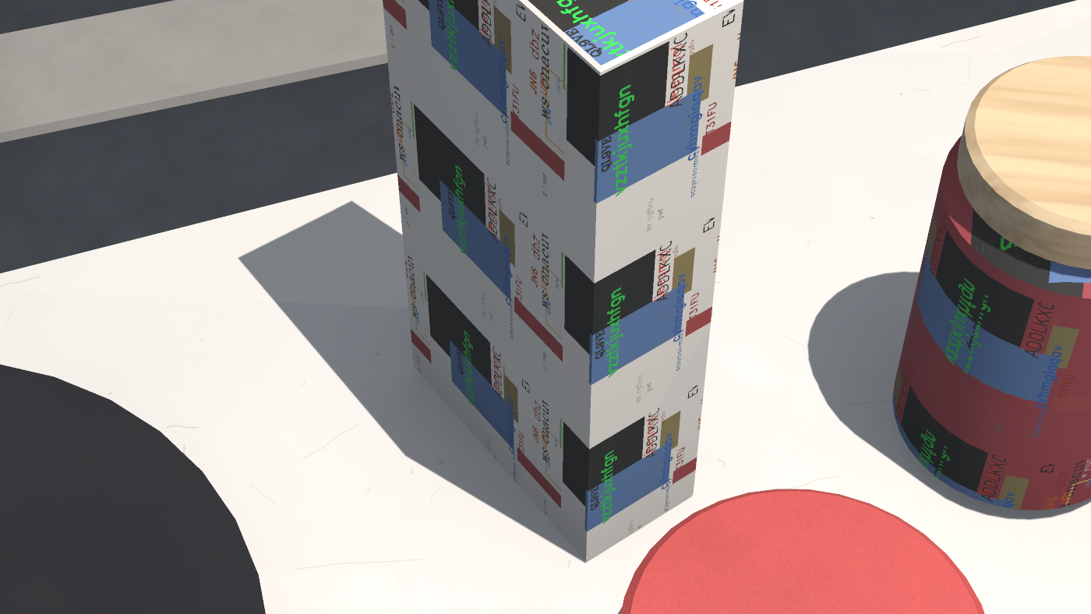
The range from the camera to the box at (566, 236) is 413 millimetres.
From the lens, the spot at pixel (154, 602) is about 477 millimetres away.
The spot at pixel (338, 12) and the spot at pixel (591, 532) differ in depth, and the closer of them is the spot at pixel (591, 532).
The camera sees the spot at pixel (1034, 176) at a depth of 434 millimetres.
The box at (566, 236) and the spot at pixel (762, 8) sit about 1666 millimetres from each other.
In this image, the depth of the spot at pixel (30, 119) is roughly 1899 millimetres.
